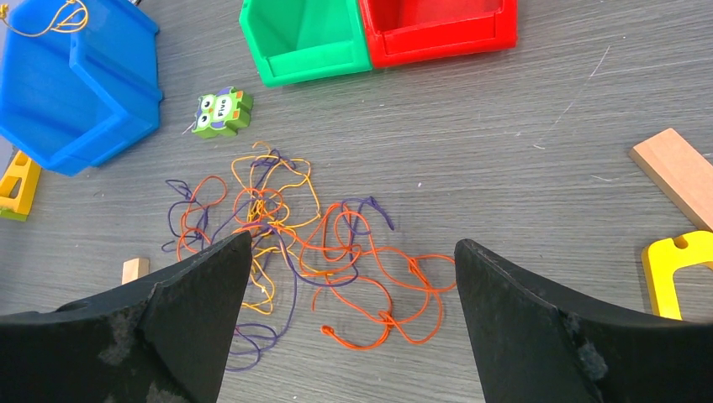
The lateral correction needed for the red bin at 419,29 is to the right.
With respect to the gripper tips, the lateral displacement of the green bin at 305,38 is 5.8 cm left.
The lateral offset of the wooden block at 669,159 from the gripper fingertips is 20.1 cm right.
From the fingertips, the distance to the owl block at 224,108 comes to 32.2 cm.
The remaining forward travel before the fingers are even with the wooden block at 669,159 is 8.6 cm.
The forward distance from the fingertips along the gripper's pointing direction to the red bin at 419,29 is 21.6 cm.
